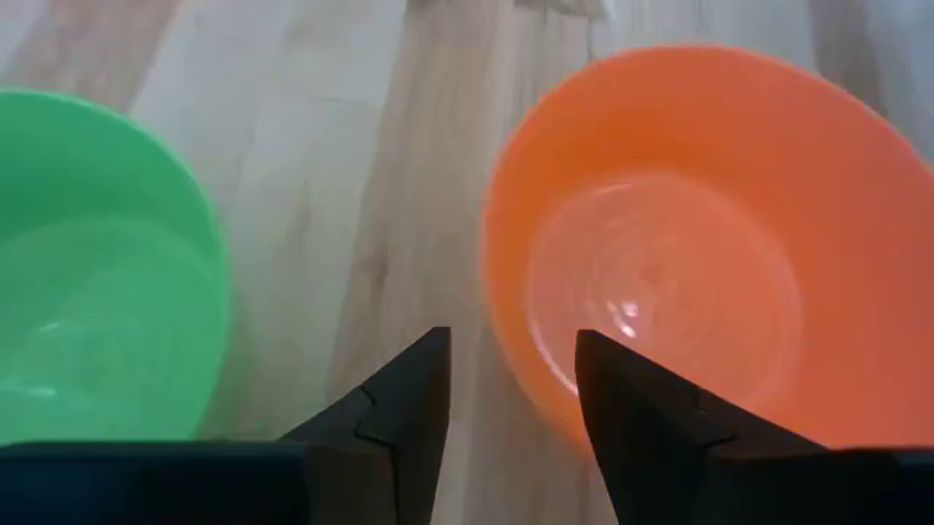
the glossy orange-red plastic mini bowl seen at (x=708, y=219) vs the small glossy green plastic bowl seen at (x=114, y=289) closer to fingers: the glossy orange-red plastic mini bowl
